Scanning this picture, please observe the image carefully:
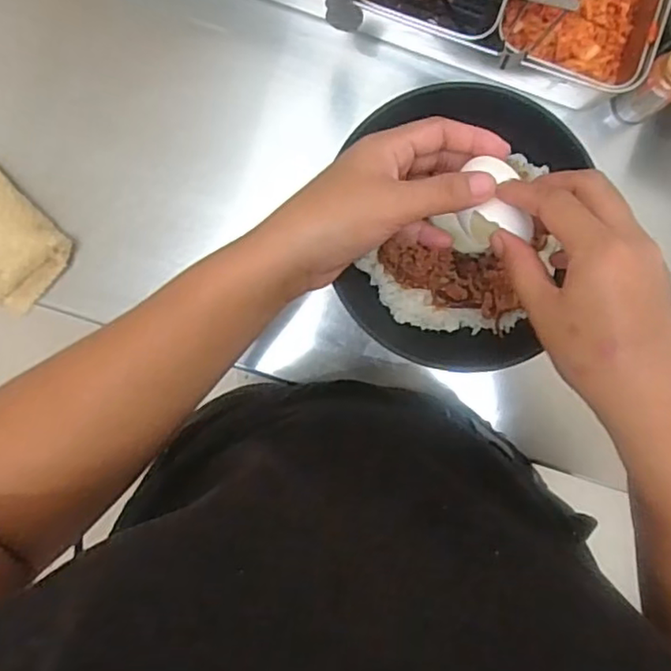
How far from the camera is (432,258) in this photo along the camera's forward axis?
0.39m

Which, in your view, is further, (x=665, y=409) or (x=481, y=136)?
(x=481, y=136)

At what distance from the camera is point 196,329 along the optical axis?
0.30 m

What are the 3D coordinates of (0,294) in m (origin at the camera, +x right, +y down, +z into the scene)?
(-0.225, -0.030, 0.454)

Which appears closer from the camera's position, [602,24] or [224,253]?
[224,253]

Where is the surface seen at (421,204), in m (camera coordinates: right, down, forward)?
(0.042, -0.064, 0.295)

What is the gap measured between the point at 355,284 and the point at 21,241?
8.89 inches

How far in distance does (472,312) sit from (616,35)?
9.16 inches

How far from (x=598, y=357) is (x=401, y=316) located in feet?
0.55

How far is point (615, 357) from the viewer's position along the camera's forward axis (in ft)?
0.84

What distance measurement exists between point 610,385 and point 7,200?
401 millimetres

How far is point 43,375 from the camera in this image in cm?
30.7

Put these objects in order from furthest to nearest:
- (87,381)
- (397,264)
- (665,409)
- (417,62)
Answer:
(417,62), (397,264), (87,381), (665,409)

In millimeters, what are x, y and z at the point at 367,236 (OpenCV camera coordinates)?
(16, -48, 300)

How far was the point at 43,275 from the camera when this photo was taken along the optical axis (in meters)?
0.46

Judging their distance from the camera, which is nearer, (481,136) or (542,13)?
(481,136)

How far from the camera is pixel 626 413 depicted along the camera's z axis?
0.26m

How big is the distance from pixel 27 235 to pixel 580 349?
0.37 m

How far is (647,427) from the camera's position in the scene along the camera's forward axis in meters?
0.26

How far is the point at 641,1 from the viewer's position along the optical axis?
1.383 ft

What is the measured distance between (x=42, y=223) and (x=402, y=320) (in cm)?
25.6

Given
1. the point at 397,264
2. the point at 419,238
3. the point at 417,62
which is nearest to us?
the point at 419,238

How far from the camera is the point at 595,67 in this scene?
407mm
